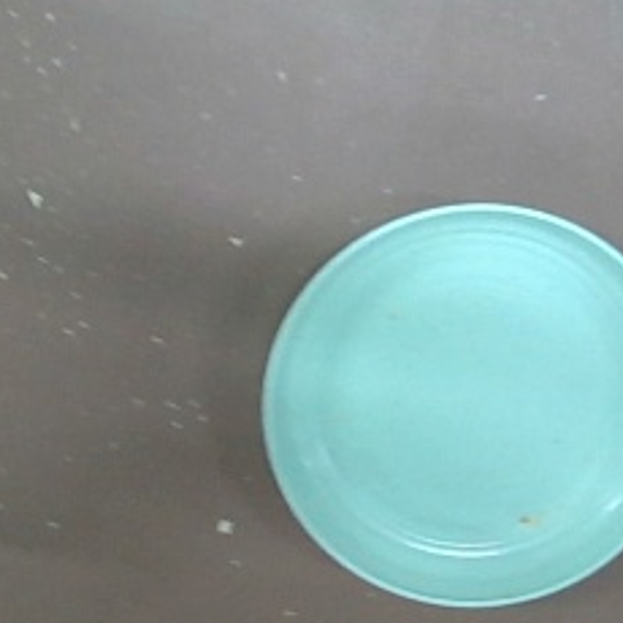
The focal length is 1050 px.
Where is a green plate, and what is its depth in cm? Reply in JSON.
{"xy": [478, 383], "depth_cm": 51.2}
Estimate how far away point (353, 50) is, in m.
0.482
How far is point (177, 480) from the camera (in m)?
0.533
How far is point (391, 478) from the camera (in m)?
0.523
